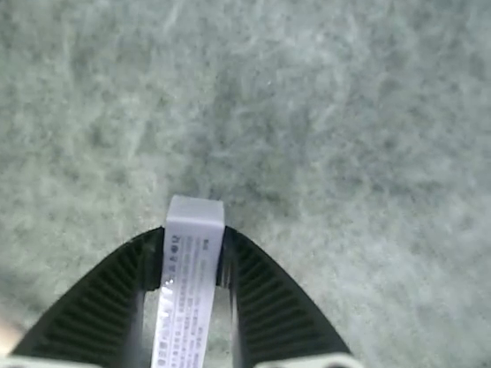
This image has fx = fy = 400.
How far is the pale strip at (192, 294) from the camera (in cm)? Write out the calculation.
Real size: about 1.6 cm
Edge pixels: (160, 291), (212, 297)
Size in pixels = sqrt((212 - 160)^2 + (297 - 291)^2) = 52 px
Distance from the camera = focal length * real size / size in pixels = 400 * 1.6 / 52 = 12.3 cm
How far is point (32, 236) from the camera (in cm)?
13.9
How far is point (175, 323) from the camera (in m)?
0.13
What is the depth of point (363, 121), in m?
0.12
